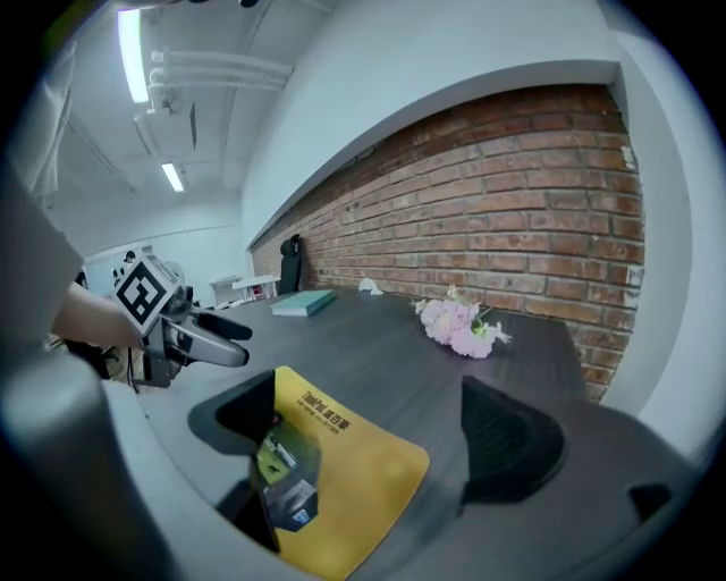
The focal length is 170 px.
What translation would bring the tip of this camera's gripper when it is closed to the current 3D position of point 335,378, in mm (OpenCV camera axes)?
(-43, 94, 157)

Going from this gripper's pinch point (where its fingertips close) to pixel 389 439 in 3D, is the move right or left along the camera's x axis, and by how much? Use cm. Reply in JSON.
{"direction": "right", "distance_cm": 3.4}

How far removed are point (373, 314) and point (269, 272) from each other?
2.616m

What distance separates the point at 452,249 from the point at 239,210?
508.3 centimetres

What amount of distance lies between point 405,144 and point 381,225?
0.353 meters

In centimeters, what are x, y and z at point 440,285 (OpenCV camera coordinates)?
(27.2, -1.7, 58.7)

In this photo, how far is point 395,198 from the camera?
648 mm

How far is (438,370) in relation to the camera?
10.03 inches

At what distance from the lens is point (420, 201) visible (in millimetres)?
573

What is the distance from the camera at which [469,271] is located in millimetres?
502

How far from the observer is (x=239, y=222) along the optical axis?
3.654 metres

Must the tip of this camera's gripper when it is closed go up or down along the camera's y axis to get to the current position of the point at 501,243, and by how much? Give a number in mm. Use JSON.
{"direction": "up", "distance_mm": 189}

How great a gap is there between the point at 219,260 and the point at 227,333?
473.7cm

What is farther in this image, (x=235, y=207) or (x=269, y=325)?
(x=235, y=207)

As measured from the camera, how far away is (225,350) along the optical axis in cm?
15.4

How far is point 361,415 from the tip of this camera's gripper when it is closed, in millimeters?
134

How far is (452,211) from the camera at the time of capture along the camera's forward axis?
1.640 ft

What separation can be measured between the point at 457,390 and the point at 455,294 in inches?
6.89

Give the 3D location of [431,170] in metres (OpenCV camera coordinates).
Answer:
(0.234, -0.423, 0.509)

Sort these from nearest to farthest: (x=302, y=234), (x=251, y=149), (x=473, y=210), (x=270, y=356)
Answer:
(x=270, y=356), (x=473, y=210), (x=302, y=234), (x=251, y=149)

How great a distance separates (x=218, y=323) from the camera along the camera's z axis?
22.6cm

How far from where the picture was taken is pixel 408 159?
21.92 inches

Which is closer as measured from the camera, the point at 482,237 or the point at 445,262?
the point at 482,237

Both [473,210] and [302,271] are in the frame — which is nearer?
[473,210]

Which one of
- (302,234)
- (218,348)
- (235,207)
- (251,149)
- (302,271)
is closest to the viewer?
(218,348)

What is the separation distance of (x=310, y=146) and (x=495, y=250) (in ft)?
3.512

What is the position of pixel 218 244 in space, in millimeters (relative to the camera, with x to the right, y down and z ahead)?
(-3657, -1135, 3390)
